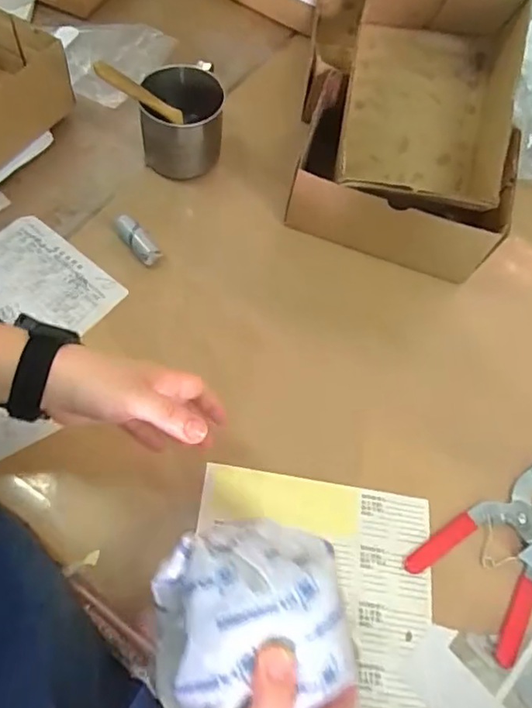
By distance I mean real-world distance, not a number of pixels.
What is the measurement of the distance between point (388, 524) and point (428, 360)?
0.524ft

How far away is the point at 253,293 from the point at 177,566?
0.295 meters

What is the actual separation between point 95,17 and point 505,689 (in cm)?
84.8

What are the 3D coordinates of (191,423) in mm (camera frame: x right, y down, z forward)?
(-51, 41, 381)

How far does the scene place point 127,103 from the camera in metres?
0.650

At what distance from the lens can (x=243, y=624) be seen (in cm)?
31.8

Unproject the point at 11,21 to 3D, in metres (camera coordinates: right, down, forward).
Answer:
(-0.286, -0.375, 0.585)

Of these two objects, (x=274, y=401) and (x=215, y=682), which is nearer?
(x=215, y=682)

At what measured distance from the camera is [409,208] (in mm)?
533

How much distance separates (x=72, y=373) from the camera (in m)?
0.367

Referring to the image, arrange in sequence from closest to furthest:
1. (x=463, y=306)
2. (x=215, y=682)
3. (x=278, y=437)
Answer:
(x=215, y=682), (x=278, y=437), (x=463, y=306)

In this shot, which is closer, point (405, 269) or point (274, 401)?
point (274, 401)

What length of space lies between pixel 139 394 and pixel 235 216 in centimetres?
29.8

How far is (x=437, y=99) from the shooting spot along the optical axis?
1.950 ft

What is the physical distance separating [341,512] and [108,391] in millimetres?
241

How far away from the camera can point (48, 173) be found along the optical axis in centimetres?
61.3

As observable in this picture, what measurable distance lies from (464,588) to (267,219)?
38.1 cm

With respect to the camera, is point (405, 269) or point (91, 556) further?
point (405, 269)

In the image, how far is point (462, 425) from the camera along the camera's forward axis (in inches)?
21.95

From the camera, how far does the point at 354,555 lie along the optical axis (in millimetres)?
500

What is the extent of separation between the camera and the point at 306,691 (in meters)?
0.327

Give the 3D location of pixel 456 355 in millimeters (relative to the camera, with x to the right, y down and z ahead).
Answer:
(180, -4, 583)

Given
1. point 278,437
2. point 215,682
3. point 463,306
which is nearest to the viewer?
point 215,682
